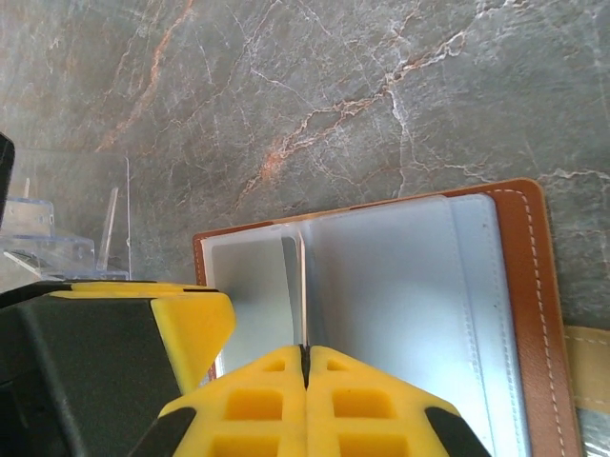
camera proximity pixel (233, 115) vs pixel (414, 271)	pixel (414, 271)
estimated depth of pixel (507, 434) (cm)	10.4
pixel (434, 207) camera range (cm)	11.3
sensor-to-pixel (497, 352) distance (cm)	10.5
depth at pixel (115, 100) (cm)	25.2
lens-to-pixel (51, 105) distance (cm)	32.9
